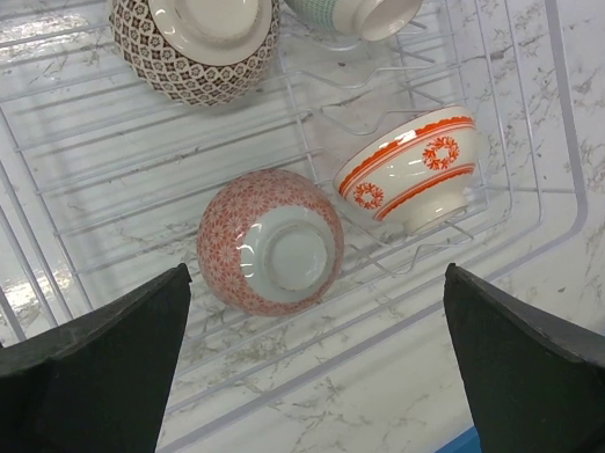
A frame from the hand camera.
Could you check if point [567, 275] is closer to the camera than 1 meter? True or false?
True

Is it the case that point [485, 262] is closer to the camera than point [279, 253]? True or false?
False

Tell me how far into the scene point [520, 370] sits, measured from the camera. (Unit: metres) Digits only.
0.092

Which is further into the scene, point [152, 83] or point [106, 436]?
point [152, 83]

If I'm looking through this camera, how far away is point [414, 321]? (Unit: metres) Digits only.
0.449

